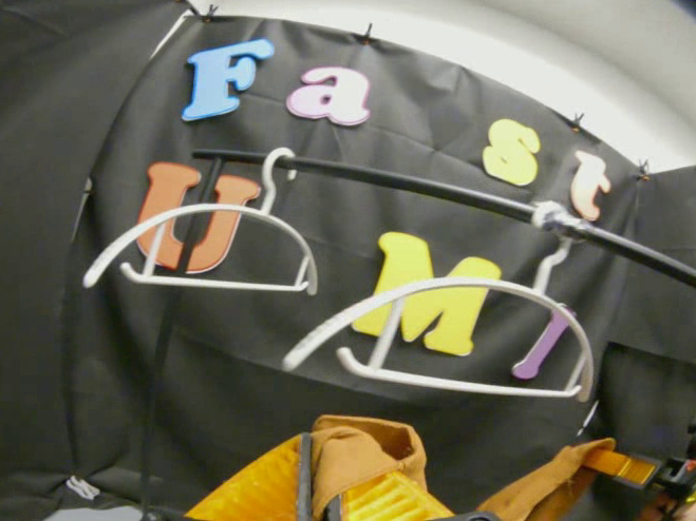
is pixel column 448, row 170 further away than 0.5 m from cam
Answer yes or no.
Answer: yes
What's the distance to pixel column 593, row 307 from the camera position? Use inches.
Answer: Roughly 32.3 in from the viewpoint.
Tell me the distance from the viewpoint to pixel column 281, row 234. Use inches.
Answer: I'd say 32.1 in.
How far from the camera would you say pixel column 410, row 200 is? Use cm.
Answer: Estimated at 85.2 cm.
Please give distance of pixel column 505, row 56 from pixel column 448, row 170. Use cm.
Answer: 69.9 cm or so.
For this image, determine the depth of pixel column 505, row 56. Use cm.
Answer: Pixel column 505, row 56 sits about 95.2 cm away.
